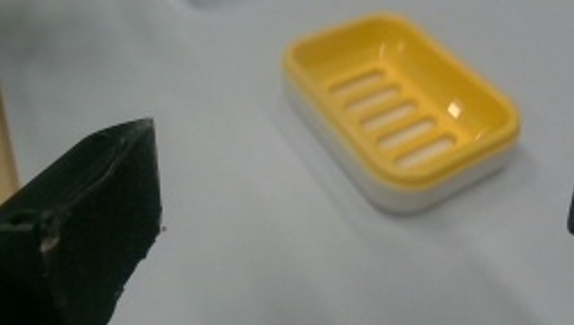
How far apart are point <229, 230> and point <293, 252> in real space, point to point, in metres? The distance is about 0.036 metres.
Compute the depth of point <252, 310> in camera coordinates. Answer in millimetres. Roughly 233 millimetres from the viewpoint.
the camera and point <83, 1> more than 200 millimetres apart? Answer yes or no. yes
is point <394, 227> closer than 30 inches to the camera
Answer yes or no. yes
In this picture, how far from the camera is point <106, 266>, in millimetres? 72 millimetres, roughly.
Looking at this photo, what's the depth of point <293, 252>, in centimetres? That's 25.1 centimetres.
